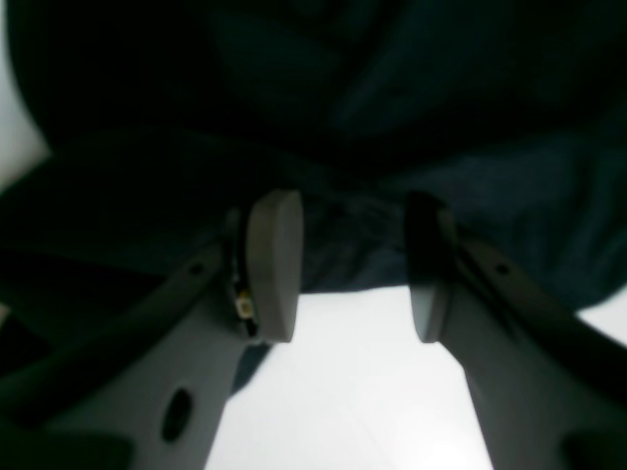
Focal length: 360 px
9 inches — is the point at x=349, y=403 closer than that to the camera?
Yes.

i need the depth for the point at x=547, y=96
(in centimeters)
Roughly 17.4 centimeters from the viewpoint.

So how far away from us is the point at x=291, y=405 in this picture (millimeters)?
It's roughly 173 millimeters from the lens.

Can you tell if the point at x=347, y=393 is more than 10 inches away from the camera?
No.

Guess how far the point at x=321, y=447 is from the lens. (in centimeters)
17.0 centimeters.

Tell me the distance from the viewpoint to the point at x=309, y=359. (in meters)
Somewhere near 0.175 meters.

